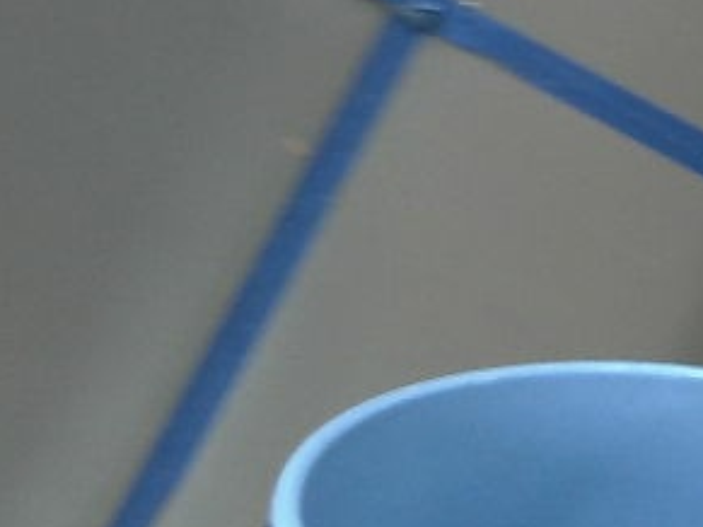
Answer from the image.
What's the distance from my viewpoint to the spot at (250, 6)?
approx. 10.5 inches

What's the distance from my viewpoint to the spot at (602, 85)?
approx. 10.2 inches

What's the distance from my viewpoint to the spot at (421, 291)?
approx. 10.4 inches

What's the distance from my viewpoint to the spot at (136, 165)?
approx. 10.7 inches

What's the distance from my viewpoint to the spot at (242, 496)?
approx. 10.6 inches

